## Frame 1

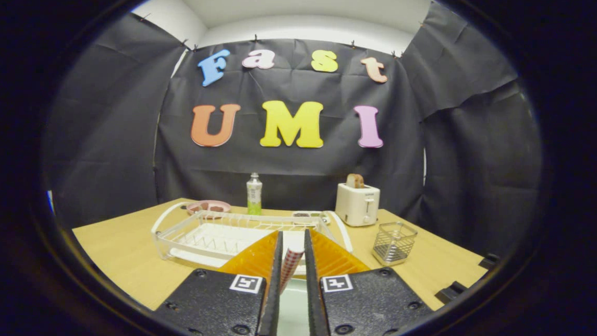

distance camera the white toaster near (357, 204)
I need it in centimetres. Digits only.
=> 56.8
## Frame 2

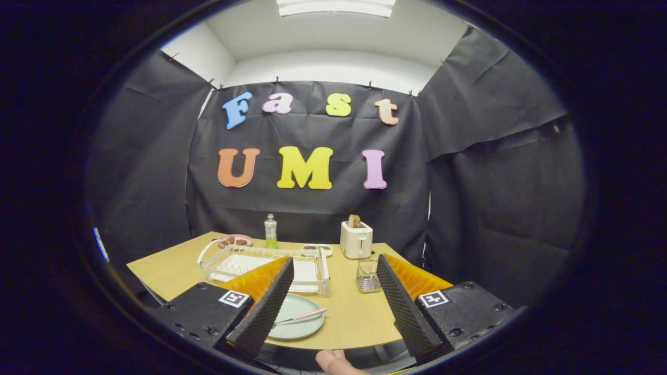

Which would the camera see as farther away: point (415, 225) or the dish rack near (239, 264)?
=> point (415, 225)
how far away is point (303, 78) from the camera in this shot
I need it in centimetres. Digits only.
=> 108.5
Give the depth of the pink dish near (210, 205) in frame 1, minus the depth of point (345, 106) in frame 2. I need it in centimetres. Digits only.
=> -38.0
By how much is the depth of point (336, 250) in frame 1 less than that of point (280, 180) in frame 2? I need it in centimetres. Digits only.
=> 90.6
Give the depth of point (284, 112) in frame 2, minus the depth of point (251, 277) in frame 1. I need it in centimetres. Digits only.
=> 95.5
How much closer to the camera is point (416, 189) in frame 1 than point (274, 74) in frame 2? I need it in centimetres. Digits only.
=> 18.9
